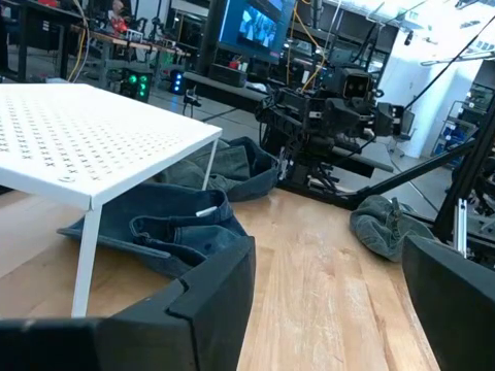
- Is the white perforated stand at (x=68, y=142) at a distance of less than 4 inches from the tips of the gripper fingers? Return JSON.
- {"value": false}
